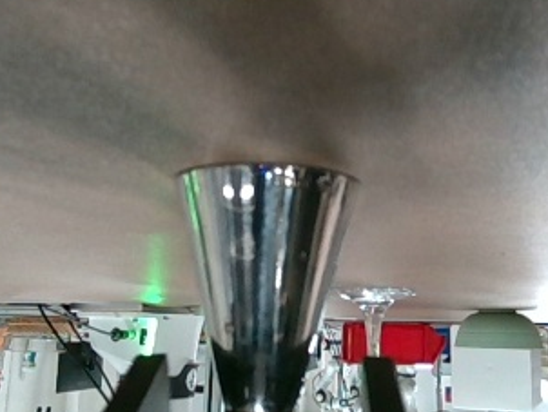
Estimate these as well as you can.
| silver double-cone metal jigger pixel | <264, 258> |
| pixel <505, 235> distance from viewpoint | 23.1 centimeters. |
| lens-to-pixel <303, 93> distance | 9.6 centimeters. |
